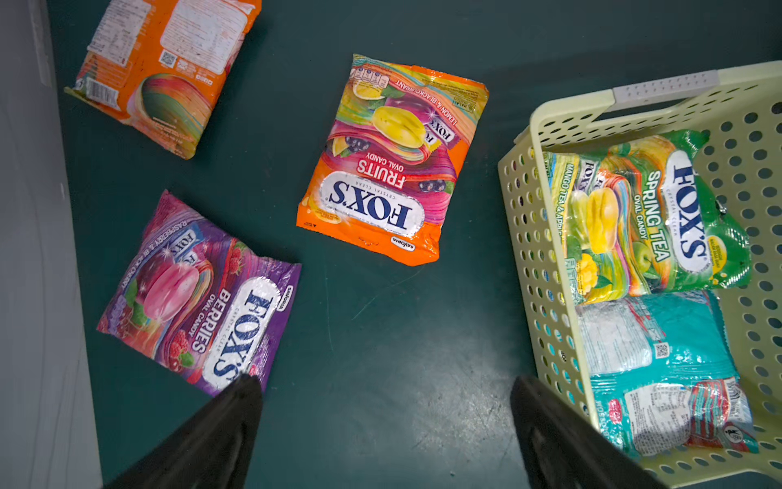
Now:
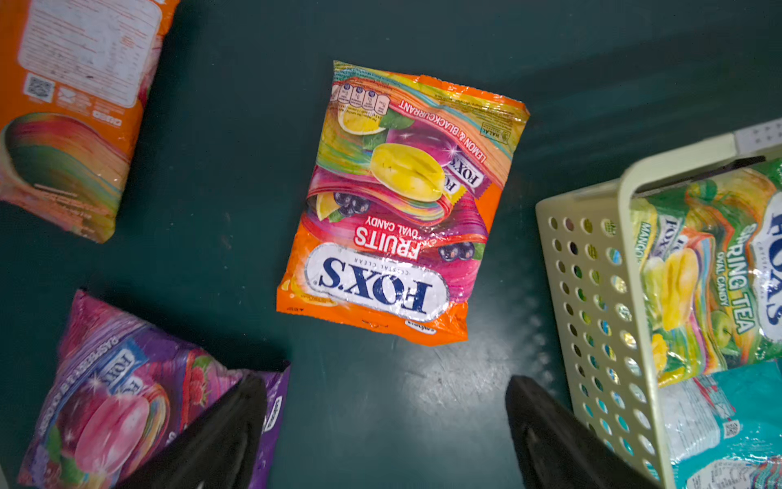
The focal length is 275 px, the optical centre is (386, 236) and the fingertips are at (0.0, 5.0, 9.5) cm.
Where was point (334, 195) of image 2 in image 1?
[345, 138]
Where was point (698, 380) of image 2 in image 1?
[634, 310]
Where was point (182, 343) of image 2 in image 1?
[228, 234]
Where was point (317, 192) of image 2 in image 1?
[334, 136]
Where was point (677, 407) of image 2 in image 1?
[614, 329]
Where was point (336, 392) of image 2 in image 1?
[334, 295]
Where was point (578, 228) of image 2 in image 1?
[518, 164]
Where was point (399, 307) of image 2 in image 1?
[386, 222]
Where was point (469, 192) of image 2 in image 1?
[443, 145]
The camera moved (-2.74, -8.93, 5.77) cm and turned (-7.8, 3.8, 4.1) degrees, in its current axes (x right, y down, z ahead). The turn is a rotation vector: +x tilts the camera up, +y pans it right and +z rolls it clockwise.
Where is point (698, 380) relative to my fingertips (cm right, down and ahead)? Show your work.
Same point in image 1: (634, 310)
Lens distortion: small
Without the rotation = (634, 310) rotated by (7.8, -3.8, -4.1) degrees = (601, 252)
Parallax in y = 252 - 380 = -128 px
Pixels from centre = 252 - 236 = 16 px
Depth = (focal length * move down - pixels from centre * move ahead) / parallax = (275 * (-8.93) - 16 * 5.77) / (-128) = (-2455.75 - 92.32) / (-128) = -2548.07 / (-128) = 19.9 cm
Right of the camera ~ 22.7 cm
Down from the camera ~ 9.8 cm
From the fingertips = (right, down, depth) - fingertips = (22.7, 9.8, 19.9) - (0.0, 5.0, 9.5) = (22.7, 4.8, 10.4) cm
Would the fingertips close on that exact spot? no
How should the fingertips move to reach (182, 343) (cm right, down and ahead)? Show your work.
Same point in image 1: (228, 234)
Lens distortion: small
Without the rotation = (228, 234) rotated by (7.8, -3.8, -4.1) degrees = (200, 208)
Parallax in y = 208 - 343 = -135 px
Pixels from centre = 208 - 236 = -28 px
Depth = (focal length * move down - pixels from centre * move ahead) / parallax = (275 * (-8.93) - (-28) * 5.77) / (-135) = (-2455.75 - (-161.56)) / (-135) = -2294.19 / (-135) = 17.0 cm
Right of the camera ~ -12.7 cm
Down from the camera ~ 6.2 cm
From the fingertips = (right, down, depth) - fingertips = (-12.7, 6.2, 17.0) - (0.0, 5.0, 9.5) = (-12.7, 1.2, 7.5) cm
Would the fingertips close on that exact spot? no
